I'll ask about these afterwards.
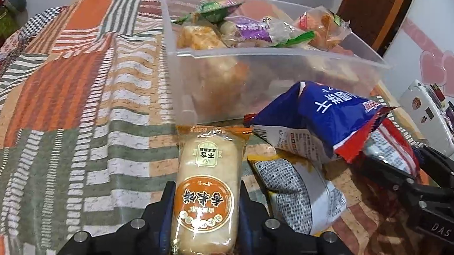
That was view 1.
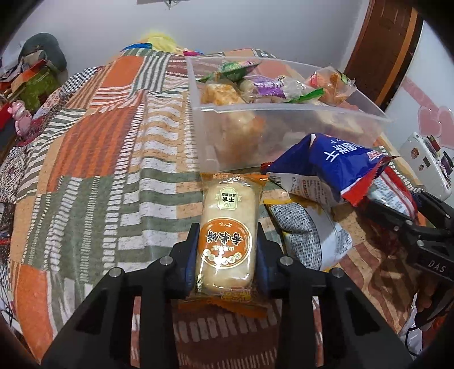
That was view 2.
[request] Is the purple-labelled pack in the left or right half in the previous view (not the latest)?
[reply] right
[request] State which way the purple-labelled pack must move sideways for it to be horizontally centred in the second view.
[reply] left
